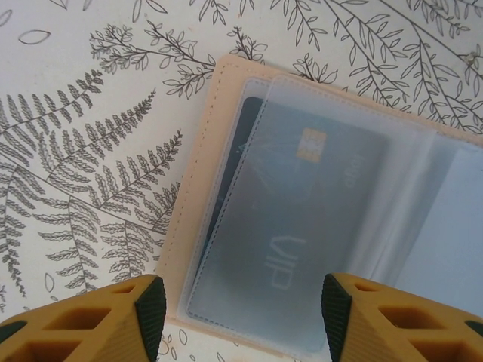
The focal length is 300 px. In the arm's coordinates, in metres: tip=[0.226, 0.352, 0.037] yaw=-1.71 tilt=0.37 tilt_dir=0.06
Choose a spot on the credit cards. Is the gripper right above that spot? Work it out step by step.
Credit cards: at (302, 226)
Where the gripper would land: (248, 264)
Error right in the picture ≈ 0.020 m
Error up in the picture ≈ 0.015 m
Picture right, in the arm's axes = (cos(yaw), sin(yaw)) = (cos(-1.71), sin(-1.71)) = (-0.139, -0.990)
Picture up, in the arm's axes = (-sin(yaw), cos(yaw)) = (0.990, -0.139)
Move = error right · picture right + error up · picture up = 0.020 · (-0.139, -0.990) + 0.015 · (0.990, -0.139) = (0.012, -0.022) m
Target = tip + move = (0.226, 0.352) + (0.012, -0.022) = (0.238, 0.330) m
Length of the move = √(0.012² + (-0.022)²) = 0.025 m
Lined up (within 0.02 m)? 0.025 ≥ 0.02, so no
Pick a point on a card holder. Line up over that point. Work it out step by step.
Card holder: at (198, 178)
Where the gripper would land: (248, 264)
Error right in the picture ≈ -0.019 m
Error up in the picture ≈ 0.033 m
Picture right, in the arm's axes = (cos(yaw), sin(yaw)) = (cos(-1.71), sin(-1.71)) = (-0.139, -0.990)
Picture up, in the arm's axes = (-sin(yaw), cos(yaw)) = (0.990, -0.139)
Move = error right · picture right + error up · picture up = -0.019 · (-0.139, -0.990) + 0.033 · (0.990, -0.139) = (0.035, 0.014) m
Target = tip + move = (0.226, 0.352) + (0.035, 0.014) = (0.261, 0.366) m
Length of the move = √(0.035² + 0.014²) = 0.038 m
Lined up already (within 0.02 m)? 0.038 ≥ 0.02, so no
